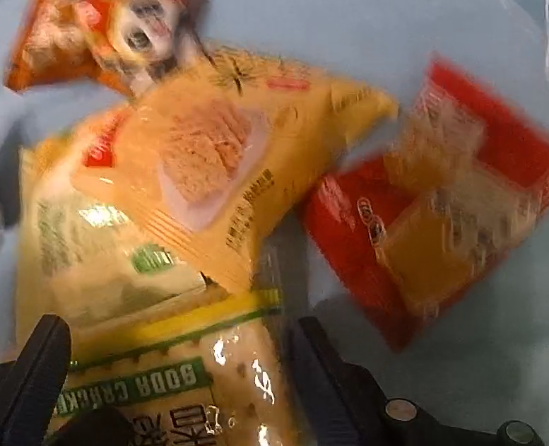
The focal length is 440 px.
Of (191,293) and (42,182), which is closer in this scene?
(191,293)

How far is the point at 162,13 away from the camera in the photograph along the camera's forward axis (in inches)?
6.86

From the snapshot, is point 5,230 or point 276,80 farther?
point 5,230

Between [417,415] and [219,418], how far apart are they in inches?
2.05

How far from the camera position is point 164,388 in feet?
0.363

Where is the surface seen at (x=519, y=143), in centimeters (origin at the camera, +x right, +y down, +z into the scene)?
(8.0, -2.4, 12.3)

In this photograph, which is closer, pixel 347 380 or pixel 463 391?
pixel 347 380

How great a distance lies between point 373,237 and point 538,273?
58mm

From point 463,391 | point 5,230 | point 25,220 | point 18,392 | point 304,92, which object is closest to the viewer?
point 18,392

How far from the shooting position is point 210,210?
0.121m

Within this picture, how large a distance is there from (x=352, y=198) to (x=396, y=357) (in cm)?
4.9

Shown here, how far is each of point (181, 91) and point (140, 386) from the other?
0.316 ft

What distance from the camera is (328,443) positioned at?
84 millimetres

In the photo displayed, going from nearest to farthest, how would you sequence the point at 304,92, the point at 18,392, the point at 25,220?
1. the point at 18,392
2. the point at 304,92
3. the point at 25,220

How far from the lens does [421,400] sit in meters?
0.116

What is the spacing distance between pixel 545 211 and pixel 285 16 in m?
0.140

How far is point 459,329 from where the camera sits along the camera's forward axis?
12.1 centimetres

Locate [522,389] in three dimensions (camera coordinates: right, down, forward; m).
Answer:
(0.077, 0.048, 0.109)

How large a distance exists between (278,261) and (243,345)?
0.037 metres

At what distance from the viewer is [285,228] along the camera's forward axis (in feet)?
0.482

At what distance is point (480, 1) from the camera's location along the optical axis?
167mm

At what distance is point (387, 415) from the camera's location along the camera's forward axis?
0.079 m

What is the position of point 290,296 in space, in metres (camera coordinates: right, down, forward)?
(0.005, 0.023, 0.138)
